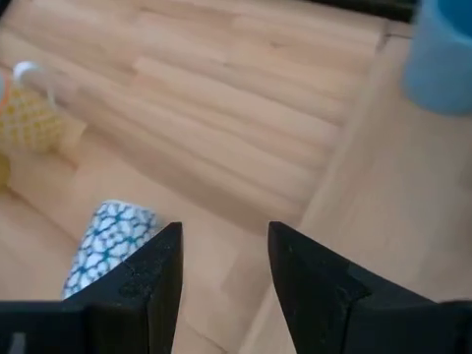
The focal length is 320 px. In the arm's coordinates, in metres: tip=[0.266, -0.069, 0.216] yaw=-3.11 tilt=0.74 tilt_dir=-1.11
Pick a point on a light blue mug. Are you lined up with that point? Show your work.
Light blue mug: at (460, 69)
Spot straight below the gripper: (292, 262)
Offset right in the image ≈ 0.125 m
Offset up in the image ≈ 0.112 m
Image right, in the arm's axes = (cos(yaw), sin(yaw)) = (cos(-3.11), sin(-3.11)) = (-1.000, -0.032)
Image up, in the arm's axes = (-sin(yaw), cos(yaw)) = (0.032, -1.000)
Move = offset right × image right + offset up × image up = 0.125 × (-1.000, -0.032) + 0.112 × (0.032, -1.000) = (-0.121, -0.116) m
Goal = tip + move = (0.266, -0.069) + (-0.121, -0.116) = (0.145, -0.185) m
Length of the move = √((-0.121)² + (-0.116)²) = 0.168 m
Lined up (within 0.02 m)? 0.168 ≥ 0.02, so no
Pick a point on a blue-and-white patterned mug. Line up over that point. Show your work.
Blue-and-white patterned mug: at (124, 222)
Spot straight below the gripper: (292, 262)
Offset right in the image ≈ -0.146 m
Offset up in the image ≈ 0.036 m
Image right, in the arm's axes = (cos(yaw), sin(yaw)) = (cos(-3.11), sin(-3.11)) = (-1.000, -0.032)
Image up, in the arm's axes = (-sin(yaw), cos(yaw)) = (0.032, -1.000)
Move = offset right × image right + offset up × image up = -0.146 × (-1.000, -0.032) + 0.036 × (0.032, -1.000) = (0.147, -0.031) m
Goal = tip + move = (0.266, -0.069) + (0.147, -0.031) = (0.413, -0.100) m
Length of the move = √(0.147² + (-0.031)²) = 0.150 m
Lined up before the move (within 0.02 m)? 0.150 ≥ 0.02, so no
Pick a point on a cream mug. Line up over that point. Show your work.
Cream mug: at (1, 112)
Spot straight below the gripper: (292, 262)
Offset right in the image ≈ -0.287 m
Offset up in the image ≈ 0.160 m
Image right, in the arm's axes = (cos(yaw), sin(yaw)) = (cos(-3.11), sin(-3.11)) = (-1.000, -0.032)
Image up, in the arm's axes = (-sin(yaw), cos(yaw)) = (0.032, -1.000)
Move = offset right × image right + offset up × image up = -0.287 × (-1.000, -0.032) + 0.160 × (0.032, -1.000) = (0.292, -0.151) m
Goal = tip + move = (0.266, -0.069) + (0.292, -0.151) = (0.558, -0.220) m
Length of the move = √(0.292² + (-0.151)²) = 0.329 m
Lined up before the move (within 0.02 m)? 0.329 ≥ 0.02, so no
